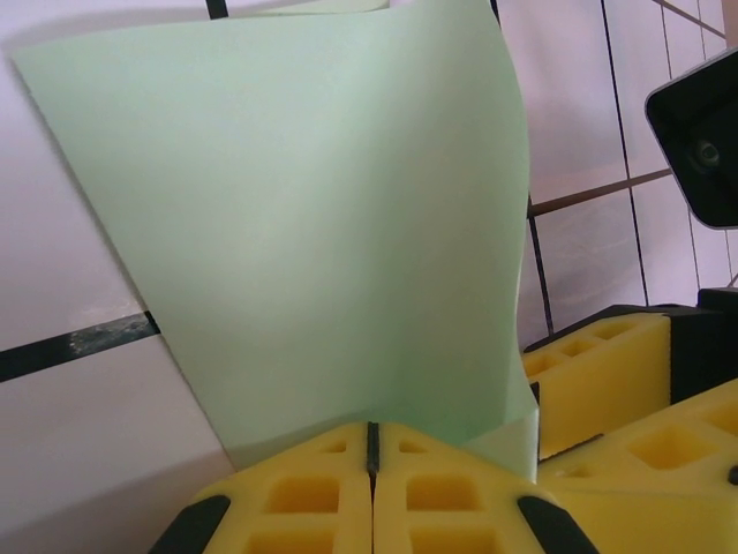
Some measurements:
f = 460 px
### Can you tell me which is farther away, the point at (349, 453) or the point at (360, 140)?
The point at (360, 140)

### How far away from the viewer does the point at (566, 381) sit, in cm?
11.4 centimeters

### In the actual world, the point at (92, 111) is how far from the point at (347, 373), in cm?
6.4 centimeters

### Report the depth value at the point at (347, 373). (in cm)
9.5 centimeters

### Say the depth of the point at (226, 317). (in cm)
8.0 centimeters

